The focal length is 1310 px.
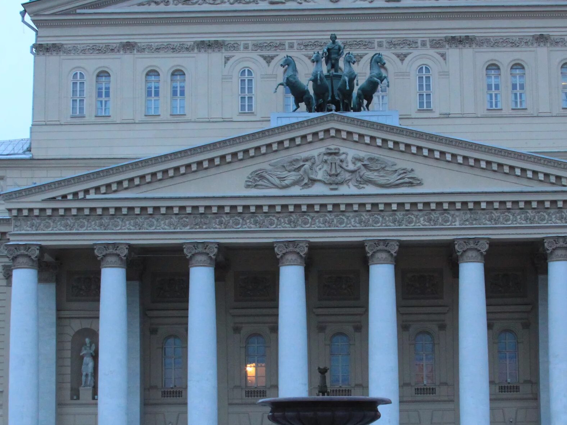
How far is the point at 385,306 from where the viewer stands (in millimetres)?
41849

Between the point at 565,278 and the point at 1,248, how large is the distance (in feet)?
66.2

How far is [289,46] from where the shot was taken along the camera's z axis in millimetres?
50985

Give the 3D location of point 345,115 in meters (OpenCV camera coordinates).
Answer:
(2.02, -3.17, 42.82)

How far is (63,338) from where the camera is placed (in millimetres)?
47281

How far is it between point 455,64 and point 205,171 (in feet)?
41.9

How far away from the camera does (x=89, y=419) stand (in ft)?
152

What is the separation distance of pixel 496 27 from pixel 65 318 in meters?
19.8

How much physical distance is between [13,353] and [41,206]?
4.83 m

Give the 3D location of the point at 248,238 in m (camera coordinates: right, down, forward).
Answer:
(-1.14, 0.84, 42.76)

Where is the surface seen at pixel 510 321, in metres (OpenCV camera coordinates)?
(8.27, 3.95, 47.24)

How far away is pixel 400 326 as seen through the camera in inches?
1865

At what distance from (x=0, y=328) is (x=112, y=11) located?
43.0 ft

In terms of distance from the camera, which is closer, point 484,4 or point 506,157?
point 506,157

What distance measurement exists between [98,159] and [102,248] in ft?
26.5

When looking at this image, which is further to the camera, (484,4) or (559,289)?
(484,4)

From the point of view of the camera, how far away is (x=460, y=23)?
50771mm

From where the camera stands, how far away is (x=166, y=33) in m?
51.5

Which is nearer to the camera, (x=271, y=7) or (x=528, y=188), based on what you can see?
(x=528, y=188)

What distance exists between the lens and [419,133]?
42.1 m

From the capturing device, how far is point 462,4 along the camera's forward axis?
50.6m
